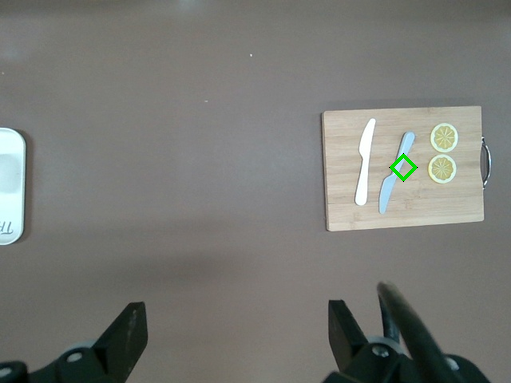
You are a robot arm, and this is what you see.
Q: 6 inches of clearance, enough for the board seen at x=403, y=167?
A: Nope
